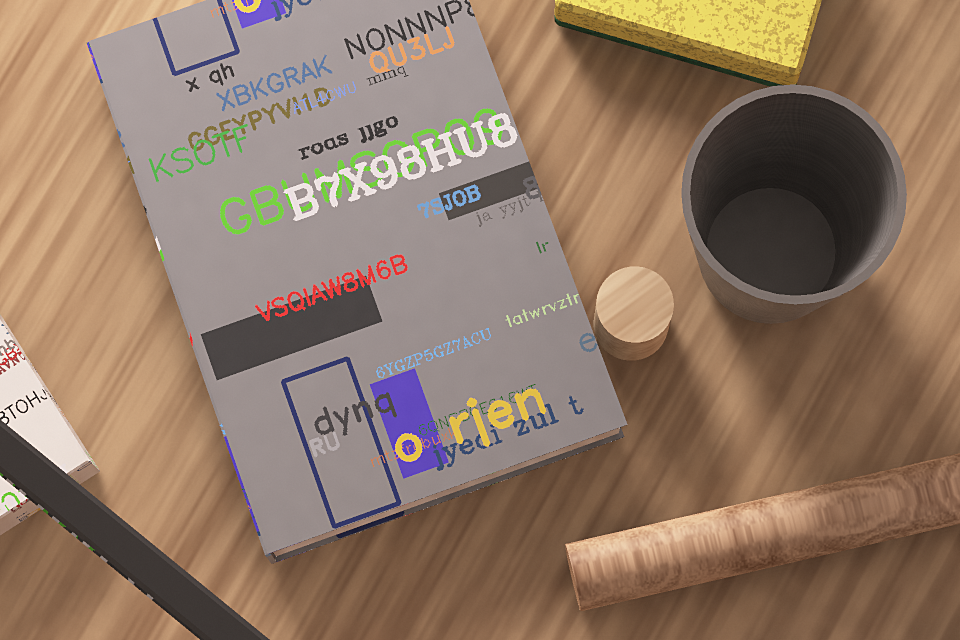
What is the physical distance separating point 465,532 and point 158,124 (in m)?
0.19

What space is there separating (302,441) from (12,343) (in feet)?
0.37

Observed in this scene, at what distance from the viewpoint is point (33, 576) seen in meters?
1.13

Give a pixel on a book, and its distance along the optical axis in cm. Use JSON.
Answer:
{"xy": [355, 255], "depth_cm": 111.6}

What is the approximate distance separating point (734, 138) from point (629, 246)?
0.08 meters

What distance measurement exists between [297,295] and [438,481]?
8.5cm

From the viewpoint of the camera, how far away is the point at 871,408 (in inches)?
44.73

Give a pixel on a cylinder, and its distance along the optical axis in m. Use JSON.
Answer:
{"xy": [633, 313], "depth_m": 1.105}

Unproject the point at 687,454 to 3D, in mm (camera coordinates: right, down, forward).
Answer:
(77, 50, 1134)

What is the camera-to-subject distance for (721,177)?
1111 mm

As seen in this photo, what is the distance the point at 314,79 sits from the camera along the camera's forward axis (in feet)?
3.70

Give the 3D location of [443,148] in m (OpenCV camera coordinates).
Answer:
(-0.013, -0.063, 1.123)

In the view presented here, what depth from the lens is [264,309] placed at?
1113 mm

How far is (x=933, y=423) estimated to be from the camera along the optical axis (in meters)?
1.14

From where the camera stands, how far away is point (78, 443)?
43.65 inches

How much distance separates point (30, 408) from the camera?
111.0cm
